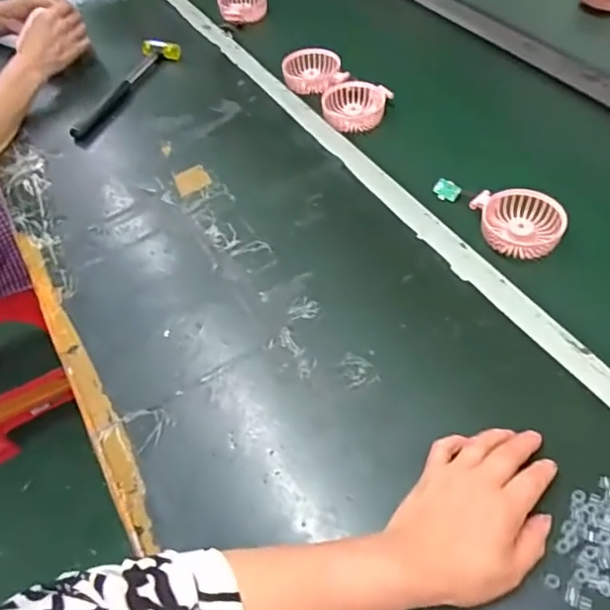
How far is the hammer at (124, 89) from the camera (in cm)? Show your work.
Edge pixels: (69, 134), (176, 43)
Real span parallel to the image plane ≈ 21.9 cm
Span in pixels = √((176 - 69)² + (134 - 43)²) = 140 px
Focal length ≈ 550 px
Distance = focal length × real span / span in pixels = 550 × 21.9 / 140 = 86.0 cm
